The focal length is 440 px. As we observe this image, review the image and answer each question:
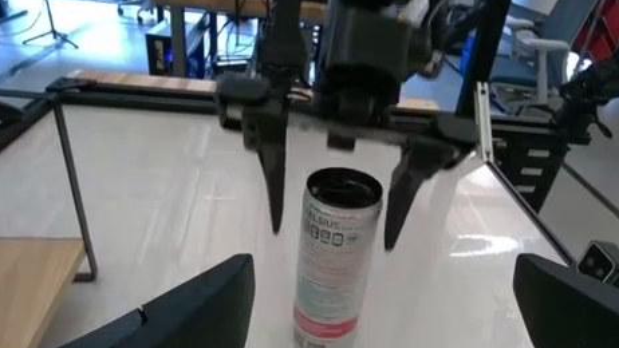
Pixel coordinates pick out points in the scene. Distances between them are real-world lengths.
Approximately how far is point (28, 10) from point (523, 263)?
472.0cm

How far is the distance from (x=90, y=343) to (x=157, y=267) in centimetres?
41.2

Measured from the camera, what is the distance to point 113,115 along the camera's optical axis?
756mm

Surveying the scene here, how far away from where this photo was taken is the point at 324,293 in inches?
12.50

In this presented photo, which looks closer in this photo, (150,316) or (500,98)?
(150,316)

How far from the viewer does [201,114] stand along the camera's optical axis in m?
0.802

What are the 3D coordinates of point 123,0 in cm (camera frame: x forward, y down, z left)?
(398.0, -150.2, 160.0)

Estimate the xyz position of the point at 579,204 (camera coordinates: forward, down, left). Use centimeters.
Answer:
(234.3, 17.0, -154.4)

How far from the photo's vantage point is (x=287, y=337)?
0.386 meters

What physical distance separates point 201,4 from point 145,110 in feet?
4.289

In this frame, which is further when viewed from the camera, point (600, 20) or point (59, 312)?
point (600, 20)

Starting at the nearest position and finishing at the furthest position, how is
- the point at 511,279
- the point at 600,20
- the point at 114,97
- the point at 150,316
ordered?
the point at 150,316
the point at 511,279
the point at 114,97
the point at 600,20

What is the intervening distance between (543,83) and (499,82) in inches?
12.61

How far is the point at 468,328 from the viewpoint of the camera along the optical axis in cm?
41.5

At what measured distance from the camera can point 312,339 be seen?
0.347m

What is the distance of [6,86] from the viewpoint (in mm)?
2731

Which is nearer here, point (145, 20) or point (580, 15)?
point (580, 15)

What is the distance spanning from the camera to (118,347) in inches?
2.47

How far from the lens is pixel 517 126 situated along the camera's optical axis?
0.931 metres

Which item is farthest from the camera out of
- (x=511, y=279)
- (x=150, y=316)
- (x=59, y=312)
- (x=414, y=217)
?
(x=414, y=217)

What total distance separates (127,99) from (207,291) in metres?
0.779

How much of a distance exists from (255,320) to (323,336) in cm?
8.5

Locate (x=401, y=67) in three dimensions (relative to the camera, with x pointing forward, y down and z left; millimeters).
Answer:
(277, -68, -59)
